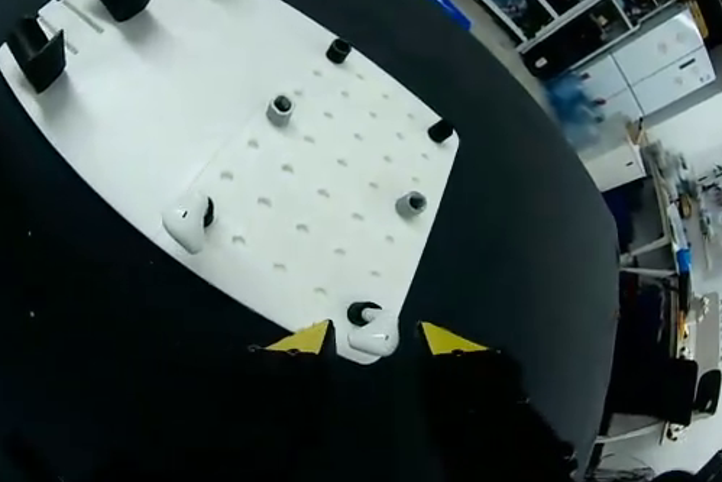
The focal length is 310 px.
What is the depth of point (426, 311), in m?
0.158
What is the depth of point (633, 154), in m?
1.743
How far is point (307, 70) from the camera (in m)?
0.155
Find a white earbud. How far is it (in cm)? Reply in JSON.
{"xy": [375, 337], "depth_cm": 9.6}
